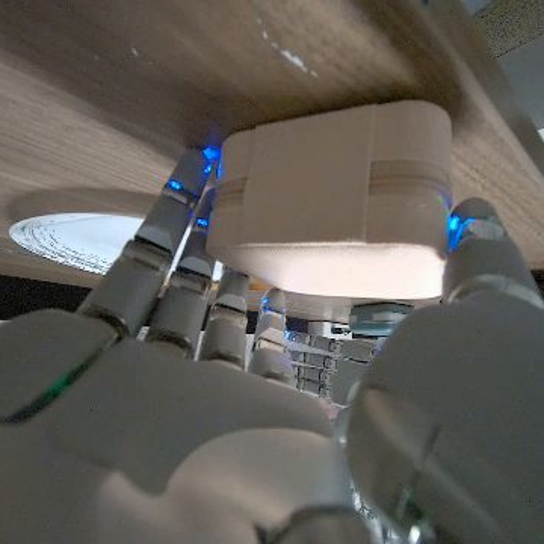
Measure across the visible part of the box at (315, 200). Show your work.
True size ≈ 8.1 cm
Opposite edges: (215, 200), (451, 200)
Apparent size = 451 - 215 = 236 px
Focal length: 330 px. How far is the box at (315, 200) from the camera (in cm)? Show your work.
Depth = focal length · true size / apparent size = 330 · 8.1 / 236 = 11.3 cm
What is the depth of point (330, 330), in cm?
102.5
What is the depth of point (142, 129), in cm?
14.6
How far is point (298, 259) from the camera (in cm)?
12.5
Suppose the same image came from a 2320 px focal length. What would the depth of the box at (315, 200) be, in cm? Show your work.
Depth = focal length · true size / apparent size = 2320 · 8.1 / 236 = 79.6 cm
